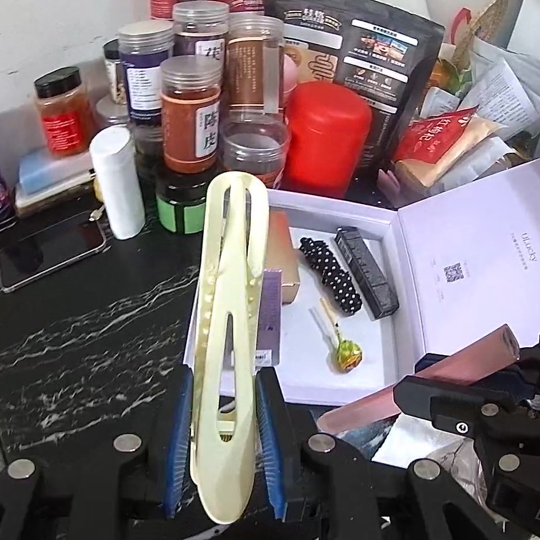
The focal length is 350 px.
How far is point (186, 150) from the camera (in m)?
0.340
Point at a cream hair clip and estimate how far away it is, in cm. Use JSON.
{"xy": [228, 310], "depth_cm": 11.4}
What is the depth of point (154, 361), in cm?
33.5
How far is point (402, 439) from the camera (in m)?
0.291
